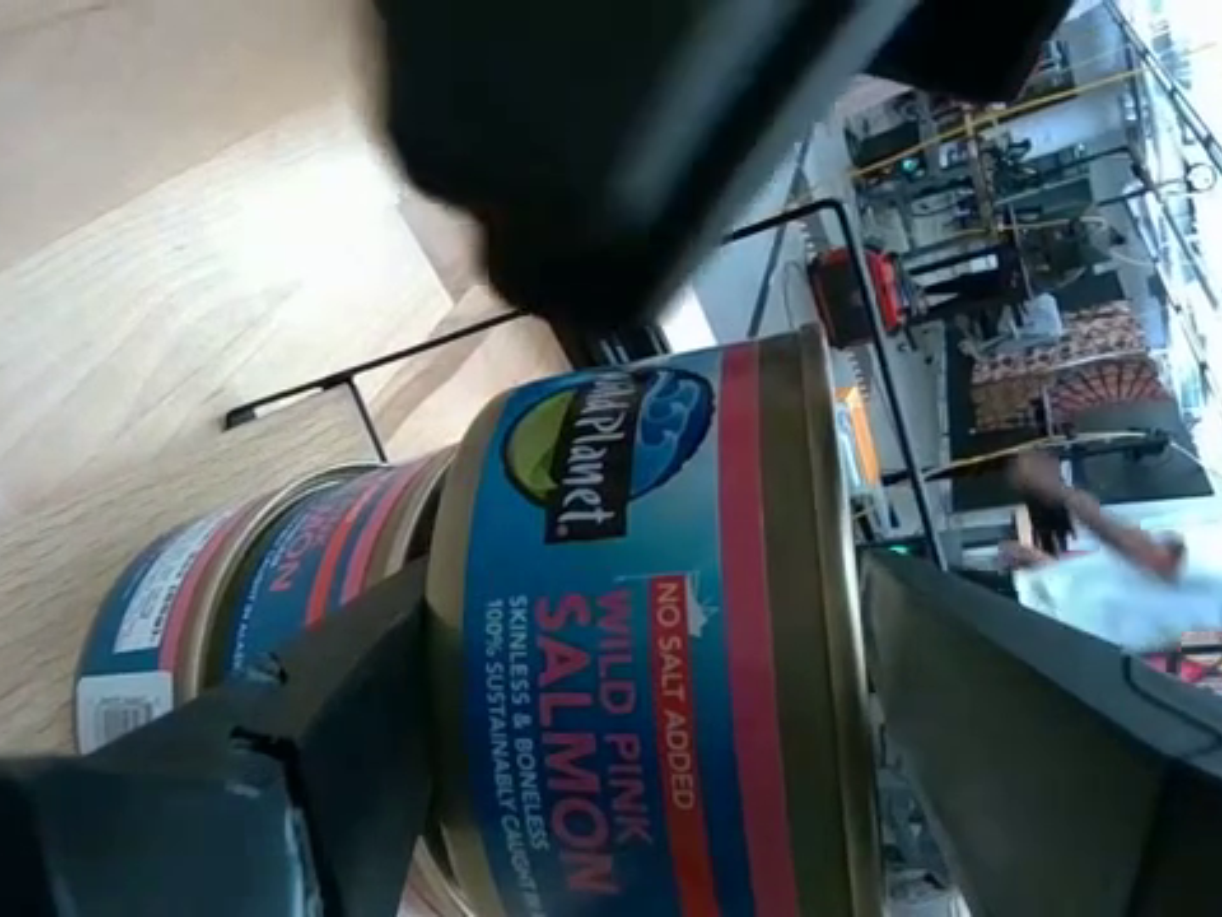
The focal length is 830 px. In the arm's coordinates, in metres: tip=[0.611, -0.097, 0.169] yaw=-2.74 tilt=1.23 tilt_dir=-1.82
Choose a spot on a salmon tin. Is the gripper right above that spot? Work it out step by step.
Salmon tin: pixel (647, 640)
Going straight down, the gripper lands at: (13, 704)
Offset right in the image ≈ -0.018 m (measured parallel to the ground, though from here the point appears right of the landing spot)
Offset up in the image ≈ -0.012 m (measured parallel to the ground, though from here the point appears above the landing spot)
Image right, in the arm's axes = (cos(yaw), sin(yaw)) = (cos(-2.74), sin(-2.74)) = (-0.920, -0.391)
Image up, in the arm's axes = (-sin(yaw), cos(yaw)) = (0.391, -0.920)
Move = offset right · image right + offset up · image up = -0.018 · (-0.920, -0.391) + (-0.012) · (0.391, -0.920) = (0.012, 0.018) m
Target = tip + move = (0.611, -0.097) + (0.012, 0.018) = (0.623, -0.079) m
Distance to move = √(0.012² + 0.018²) = 0.022 m
Lined up (within 0.02 m)? 0.022 ≥ 0.02, so no
